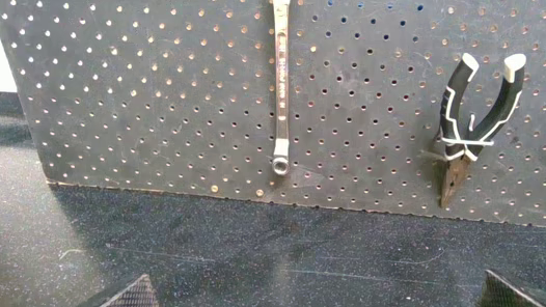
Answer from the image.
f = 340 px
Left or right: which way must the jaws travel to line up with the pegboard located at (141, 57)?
left
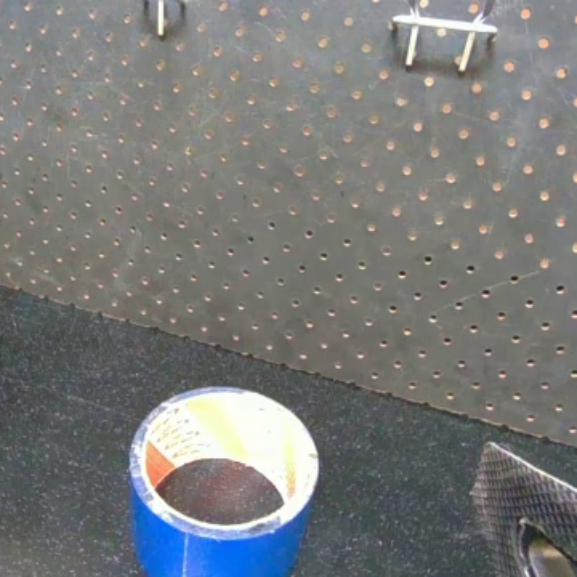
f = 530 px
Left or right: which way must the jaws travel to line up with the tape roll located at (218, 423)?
left
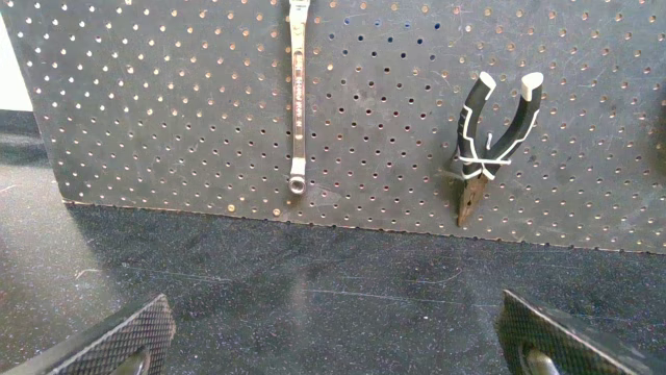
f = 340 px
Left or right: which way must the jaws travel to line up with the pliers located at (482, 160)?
right
